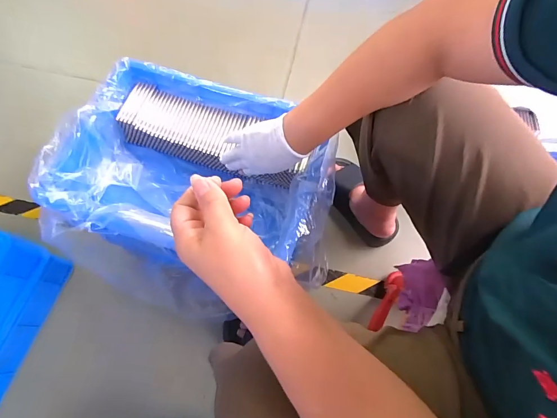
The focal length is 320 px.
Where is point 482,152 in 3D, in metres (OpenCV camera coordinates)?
(0.241, -0.066, 0.382)

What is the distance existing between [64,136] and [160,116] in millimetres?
161

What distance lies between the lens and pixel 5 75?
36.12 inches

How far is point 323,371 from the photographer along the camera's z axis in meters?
0.214

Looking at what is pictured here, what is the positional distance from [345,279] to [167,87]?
22.12 inches

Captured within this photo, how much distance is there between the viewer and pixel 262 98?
569 millimetres

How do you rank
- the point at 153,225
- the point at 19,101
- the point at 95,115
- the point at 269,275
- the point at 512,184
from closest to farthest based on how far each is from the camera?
1. the point at 269,275
2. the point at 512,184
3. the point at 153,225
4. the point at 95,115
5. the point at 19,101

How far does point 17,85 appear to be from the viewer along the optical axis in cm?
93.1

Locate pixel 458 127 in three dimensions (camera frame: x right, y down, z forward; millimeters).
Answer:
(215, -97, 384)

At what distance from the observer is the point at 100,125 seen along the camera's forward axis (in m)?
0.557

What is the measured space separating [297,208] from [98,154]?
1.221 ft

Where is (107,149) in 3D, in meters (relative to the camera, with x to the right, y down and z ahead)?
(-0.313, -0.109, 0.593)

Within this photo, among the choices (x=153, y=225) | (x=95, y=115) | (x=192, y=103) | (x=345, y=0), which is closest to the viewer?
(x=153, y=225)

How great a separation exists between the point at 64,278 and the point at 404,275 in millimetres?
727

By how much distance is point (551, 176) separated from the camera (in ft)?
1.201

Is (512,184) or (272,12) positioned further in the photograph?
(272,12)

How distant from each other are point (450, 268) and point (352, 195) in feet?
1.113

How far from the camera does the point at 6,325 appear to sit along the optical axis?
623 mm

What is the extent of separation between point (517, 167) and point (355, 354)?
0.299 m

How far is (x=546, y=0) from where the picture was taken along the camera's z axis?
8.73 inches

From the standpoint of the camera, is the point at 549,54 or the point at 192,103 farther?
the point at 192,103

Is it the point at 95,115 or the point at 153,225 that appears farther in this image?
the point at 95,115

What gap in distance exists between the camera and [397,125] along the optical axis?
408 mm
